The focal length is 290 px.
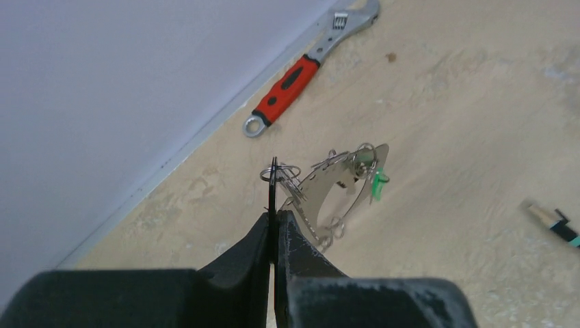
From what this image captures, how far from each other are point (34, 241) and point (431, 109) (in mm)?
543

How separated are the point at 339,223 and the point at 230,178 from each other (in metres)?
0.156

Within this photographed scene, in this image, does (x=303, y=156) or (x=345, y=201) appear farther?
(x=303, y=156)

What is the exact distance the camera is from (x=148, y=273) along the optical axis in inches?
1.33

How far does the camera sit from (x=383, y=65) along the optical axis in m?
0.368

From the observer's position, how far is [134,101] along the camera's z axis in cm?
36.0

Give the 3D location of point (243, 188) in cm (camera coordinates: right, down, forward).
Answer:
(-6.5, 2.8, 37.3)

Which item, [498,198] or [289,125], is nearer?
[498,198]

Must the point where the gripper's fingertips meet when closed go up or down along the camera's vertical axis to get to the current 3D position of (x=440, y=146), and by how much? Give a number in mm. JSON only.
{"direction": "up", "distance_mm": 46}

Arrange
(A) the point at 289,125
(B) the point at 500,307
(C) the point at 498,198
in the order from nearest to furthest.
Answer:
(B) the point at 500,307 → (C) the point at 498,198 → (A) the point at 289,125

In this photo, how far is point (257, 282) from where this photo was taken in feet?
0.249

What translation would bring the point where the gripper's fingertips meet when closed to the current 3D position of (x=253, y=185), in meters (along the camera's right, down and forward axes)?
(-0.044, 0.000, 0.222)

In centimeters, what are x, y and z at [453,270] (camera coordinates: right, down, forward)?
(14.7, 9.7, 27.1)

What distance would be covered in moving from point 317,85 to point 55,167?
0.339m

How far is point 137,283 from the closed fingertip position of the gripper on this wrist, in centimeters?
11.6

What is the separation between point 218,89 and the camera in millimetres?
425

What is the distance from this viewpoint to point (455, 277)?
269mm

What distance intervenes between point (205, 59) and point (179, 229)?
0.735ft

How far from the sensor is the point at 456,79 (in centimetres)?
33.1

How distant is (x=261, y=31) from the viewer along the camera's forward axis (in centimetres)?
40.3

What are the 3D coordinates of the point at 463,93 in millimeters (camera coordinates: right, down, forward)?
(187, -81, 323)

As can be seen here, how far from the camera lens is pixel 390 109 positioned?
34.5cm

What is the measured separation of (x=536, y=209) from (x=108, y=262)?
1.661ft

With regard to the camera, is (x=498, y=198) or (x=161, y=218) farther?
(x=161, y=218)

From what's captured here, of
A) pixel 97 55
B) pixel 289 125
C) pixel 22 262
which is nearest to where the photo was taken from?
pixel 97 55

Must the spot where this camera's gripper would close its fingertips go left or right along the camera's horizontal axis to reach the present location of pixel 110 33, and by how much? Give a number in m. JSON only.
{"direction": "left", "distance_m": 0.179}

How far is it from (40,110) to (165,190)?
0.166 metres
